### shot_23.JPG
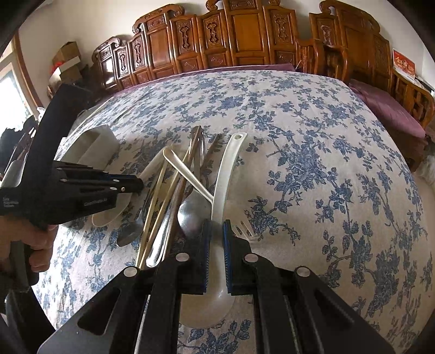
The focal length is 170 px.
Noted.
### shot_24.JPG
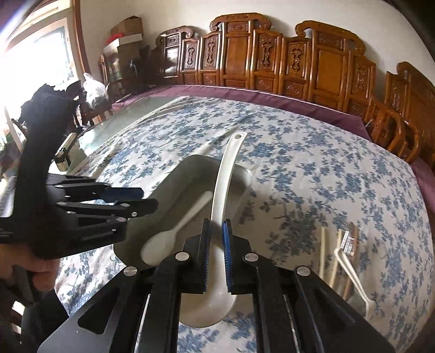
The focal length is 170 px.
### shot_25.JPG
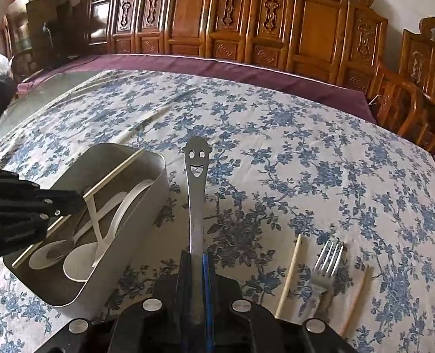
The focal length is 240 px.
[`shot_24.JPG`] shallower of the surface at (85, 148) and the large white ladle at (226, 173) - the large white ladle at (226, 173)
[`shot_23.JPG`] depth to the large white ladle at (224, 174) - 13.1cm
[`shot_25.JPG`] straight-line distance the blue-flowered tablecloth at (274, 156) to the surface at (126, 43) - 142.4cm
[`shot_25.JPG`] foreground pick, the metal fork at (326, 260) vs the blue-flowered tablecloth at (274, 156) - the metal fork
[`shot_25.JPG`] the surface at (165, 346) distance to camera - 6.0cm
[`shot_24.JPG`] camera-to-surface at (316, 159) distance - 33.9cm
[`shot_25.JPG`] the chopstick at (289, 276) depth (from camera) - 22.5cm
